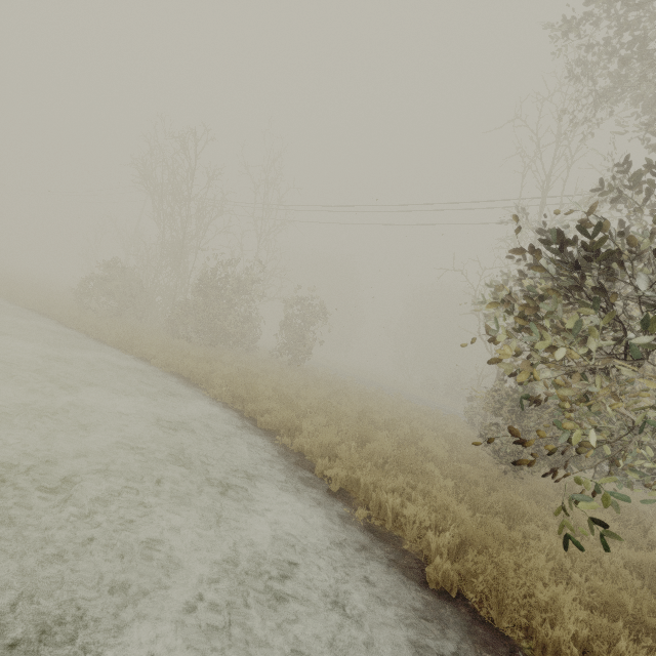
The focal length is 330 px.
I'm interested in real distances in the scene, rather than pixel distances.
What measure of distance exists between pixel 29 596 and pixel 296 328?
18.3 m

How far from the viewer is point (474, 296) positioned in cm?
1417

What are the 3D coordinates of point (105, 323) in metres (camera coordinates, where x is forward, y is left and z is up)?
(15.41, 10.47, 0.22)

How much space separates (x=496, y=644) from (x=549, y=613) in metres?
0.73

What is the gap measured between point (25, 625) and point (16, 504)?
183cm

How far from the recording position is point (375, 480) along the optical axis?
6043 mm

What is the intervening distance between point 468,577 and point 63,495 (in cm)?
526

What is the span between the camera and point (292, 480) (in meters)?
6.07

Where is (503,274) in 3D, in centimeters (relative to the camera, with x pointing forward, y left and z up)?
(958, -513, 157)

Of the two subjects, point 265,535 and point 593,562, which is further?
point 593,562

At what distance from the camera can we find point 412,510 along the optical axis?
5.14 metres

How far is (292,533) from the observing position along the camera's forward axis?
456 centimetres

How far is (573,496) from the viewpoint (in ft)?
10.3

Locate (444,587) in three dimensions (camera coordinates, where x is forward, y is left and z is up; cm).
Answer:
(411, -146, -326)

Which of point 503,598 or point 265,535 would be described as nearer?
point 503,598

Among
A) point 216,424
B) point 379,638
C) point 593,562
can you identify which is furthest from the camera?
point 216,424

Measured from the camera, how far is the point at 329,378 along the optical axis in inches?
779

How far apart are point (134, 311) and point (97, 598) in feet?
68.5

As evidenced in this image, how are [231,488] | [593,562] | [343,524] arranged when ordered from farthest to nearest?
1. [593,562]
2. [231,488]
3. [343,524]

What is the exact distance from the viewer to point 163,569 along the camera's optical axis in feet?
11.5

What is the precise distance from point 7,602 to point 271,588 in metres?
2.29

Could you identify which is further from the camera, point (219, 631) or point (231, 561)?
point (231, 561)
